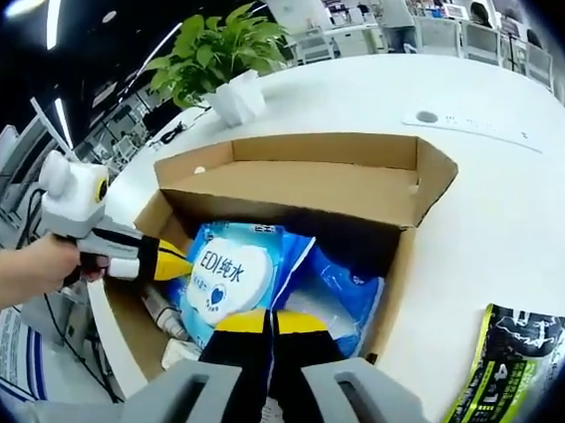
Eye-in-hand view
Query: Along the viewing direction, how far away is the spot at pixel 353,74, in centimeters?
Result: That's 51.0 cm.
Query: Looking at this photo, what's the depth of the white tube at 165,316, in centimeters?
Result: Depth: 18.8 cm.
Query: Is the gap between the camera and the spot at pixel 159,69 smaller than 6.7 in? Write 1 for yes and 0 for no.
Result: 0
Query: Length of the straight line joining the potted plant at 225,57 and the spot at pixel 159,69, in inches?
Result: Close to 7.0 in.
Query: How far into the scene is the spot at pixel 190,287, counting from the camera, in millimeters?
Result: The spot at pixel 190,287 sits about 175 mm away.
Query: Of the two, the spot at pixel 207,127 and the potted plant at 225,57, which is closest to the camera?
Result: The potted plant at 225,57.
